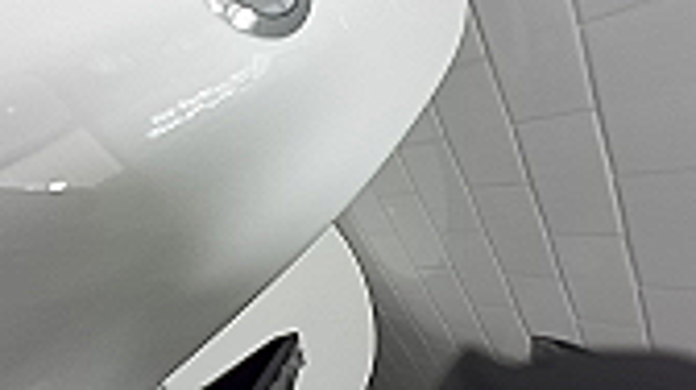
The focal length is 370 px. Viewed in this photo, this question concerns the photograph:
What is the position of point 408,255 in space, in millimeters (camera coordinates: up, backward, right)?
(-87, -650, 114)

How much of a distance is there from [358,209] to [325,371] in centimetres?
29.2

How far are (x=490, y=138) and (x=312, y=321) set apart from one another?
0.421 metres

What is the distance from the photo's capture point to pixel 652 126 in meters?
0.324

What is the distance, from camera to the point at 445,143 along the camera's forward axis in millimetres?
457

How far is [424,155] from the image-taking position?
1.604ft

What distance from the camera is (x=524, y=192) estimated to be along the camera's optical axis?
0.439 metres

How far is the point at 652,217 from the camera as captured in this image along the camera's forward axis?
0.372 m

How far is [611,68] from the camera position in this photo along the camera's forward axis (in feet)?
1.034

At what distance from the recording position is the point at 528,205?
445mm

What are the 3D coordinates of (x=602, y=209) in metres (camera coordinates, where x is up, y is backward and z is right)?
(-0.004, -0.397, 0.279)

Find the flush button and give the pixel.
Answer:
(258, 10)

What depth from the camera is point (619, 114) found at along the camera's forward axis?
0.332 meters

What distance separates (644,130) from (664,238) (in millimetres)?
128

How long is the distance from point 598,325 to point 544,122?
1.032 feet

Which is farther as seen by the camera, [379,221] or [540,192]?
[379,221]

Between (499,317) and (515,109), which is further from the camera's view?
(499,317)

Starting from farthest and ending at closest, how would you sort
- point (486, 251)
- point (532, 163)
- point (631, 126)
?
point (486, 251)
point (532, 163)
point (631, 126)
